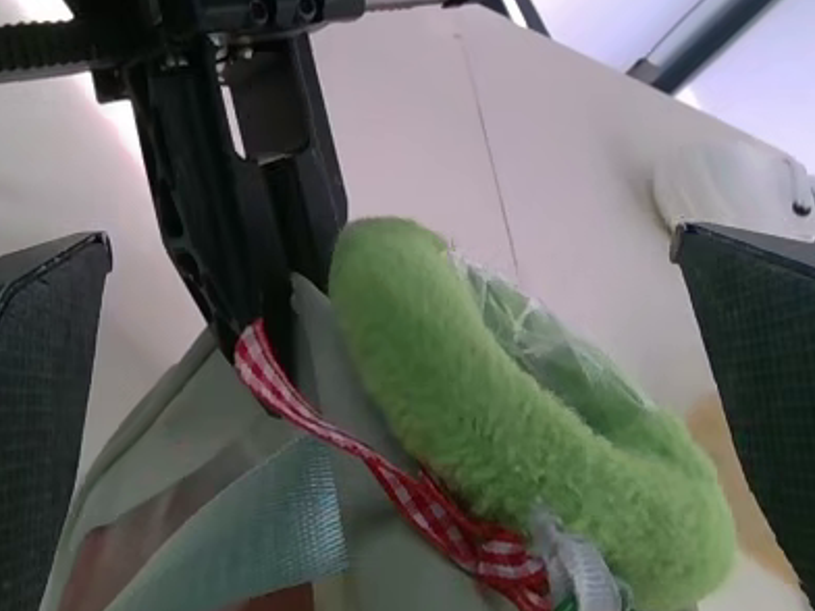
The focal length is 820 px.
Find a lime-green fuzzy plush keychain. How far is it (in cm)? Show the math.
Pixel: (514, 410)
Edge pixels: (330, 279), (726, 573)
Span in the image = √((726 − 330)² + (573 − 279)²) = 493 px
Physical span ≈ 6.1 cm
Depth = focal length × physical span / span in the image = 820 × 6.1 / 493 = 10.1 cm
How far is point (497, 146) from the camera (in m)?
0.522
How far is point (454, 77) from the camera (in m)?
0.550
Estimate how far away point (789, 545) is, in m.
0.078
